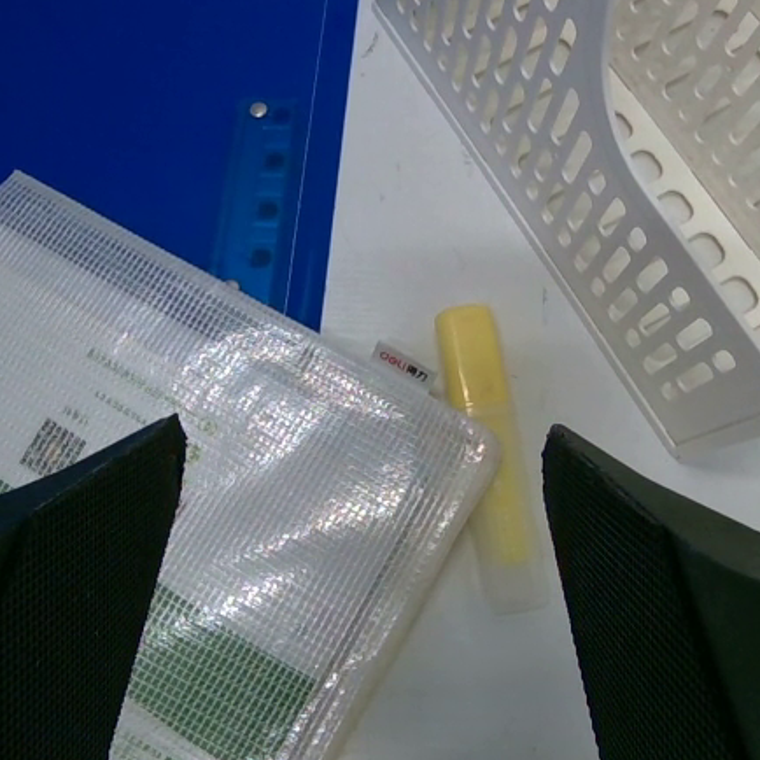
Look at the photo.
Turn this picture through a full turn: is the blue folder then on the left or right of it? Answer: Left.
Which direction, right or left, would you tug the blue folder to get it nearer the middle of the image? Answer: Right.
